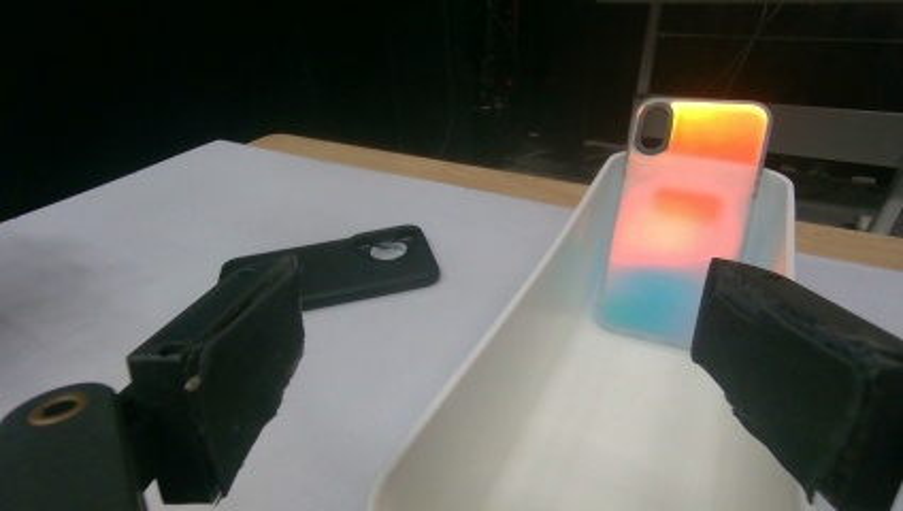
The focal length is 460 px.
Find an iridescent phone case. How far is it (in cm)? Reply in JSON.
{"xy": [697, 141], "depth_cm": 27.0}
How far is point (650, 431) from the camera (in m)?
0.233
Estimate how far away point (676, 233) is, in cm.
27.4
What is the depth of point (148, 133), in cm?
115.4
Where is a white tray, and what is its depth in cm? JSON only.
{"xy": [578, 420], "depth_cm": 24.1}
